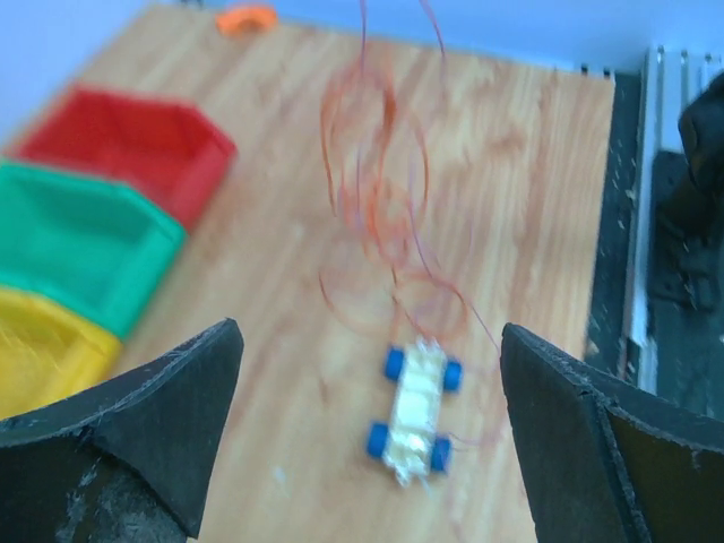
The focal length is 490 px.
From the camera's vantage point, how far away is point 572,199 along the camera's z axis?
518mm

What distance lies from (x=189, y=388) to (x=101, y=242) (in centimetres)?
46.7

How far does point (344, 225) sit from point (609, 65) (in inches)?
19.12

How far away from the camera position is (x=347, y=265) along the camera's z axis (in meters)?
0.485

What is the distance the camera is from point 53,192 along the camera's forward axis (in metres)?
0.476

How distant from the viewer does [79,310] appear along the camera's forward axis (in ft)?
1.305

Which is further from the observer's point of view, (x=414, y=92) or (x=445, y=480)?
(x=414, y=92)

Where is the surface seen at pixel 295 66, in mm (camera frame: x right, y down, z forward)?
(-89, -278, 666)

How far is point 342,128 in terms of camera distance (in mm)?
593

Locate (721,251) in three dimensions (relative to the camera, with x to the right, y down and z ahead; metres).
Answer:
(0.347, -0.019, 0.460)

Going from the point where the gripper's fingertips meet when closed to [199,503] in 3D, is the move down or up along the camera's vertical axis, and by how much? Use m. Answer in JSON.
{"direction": "down", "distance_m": 0.036}

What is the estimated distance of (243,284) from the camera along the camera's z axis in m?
0.477

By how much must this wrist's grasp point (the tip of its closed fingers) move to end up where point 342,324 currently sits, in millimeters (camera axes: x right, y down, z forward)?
(-20, 29, 299)

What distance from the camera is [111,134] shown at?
57.0 cm

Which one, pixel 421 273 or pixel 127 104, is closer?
pixel 421 273

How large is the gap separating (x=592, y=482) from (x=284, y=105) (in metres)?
0.605

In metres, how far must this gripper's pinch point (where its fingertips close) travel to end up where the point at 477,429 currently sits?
0.280

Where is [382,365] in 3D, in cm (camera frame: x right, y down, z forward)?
(1.8, 8.2, 42.5)

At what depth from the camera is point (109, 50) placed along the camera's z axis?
703 mm

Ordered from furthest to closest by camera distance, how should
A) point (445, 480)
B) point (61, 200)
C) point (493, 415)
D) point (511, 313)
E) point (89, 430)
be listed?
point (61, 200)
point (511, 313)
point (493, 415)
point (445, 480)
point (89, 430)

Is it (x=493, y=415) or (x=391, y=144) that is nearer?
(x=493, y=415)

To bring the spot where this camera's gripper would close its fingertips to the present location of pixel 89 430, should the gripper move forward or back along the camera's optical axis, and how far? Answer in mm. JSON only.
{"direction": "back", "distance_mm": 78}

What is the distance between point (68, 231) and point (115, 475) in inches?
20.53

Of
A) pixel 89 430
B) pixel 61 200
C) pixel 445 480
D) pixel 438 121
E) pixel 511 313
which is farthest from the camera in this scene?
pixel 438 121

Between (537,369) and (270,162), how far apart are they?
498 mm

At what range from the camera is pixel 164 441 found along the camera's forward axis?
0.095 meters

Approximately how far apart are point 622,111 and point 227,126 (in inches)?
19.57
